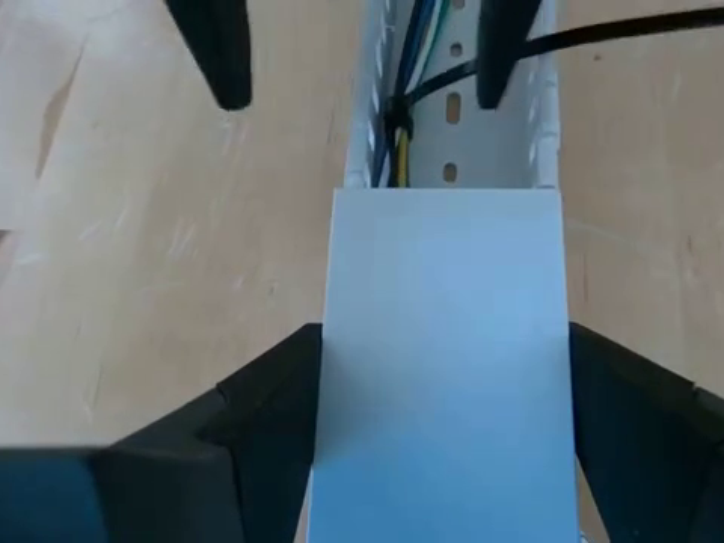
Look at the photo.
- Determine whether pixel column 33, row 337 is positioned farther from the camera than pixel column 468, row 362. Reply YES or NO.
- YES.
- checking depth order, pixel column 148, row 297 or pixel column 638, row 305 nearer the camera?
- Pixel column 638, row 305 is closer.
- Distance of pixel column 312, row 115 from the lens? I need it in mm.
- I'd estimate 176mm.
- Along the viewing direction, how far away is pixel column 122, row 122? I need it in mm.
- Approximately 188mm.
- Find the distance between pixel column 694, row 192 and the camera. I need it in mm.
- Looks like 146mm.
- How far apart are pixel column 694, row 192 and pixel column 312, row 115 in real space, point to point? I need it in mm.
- That's roughly 129mm.
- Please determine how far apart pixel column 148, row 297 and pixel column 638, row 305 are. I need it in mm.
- It's about 153mm.
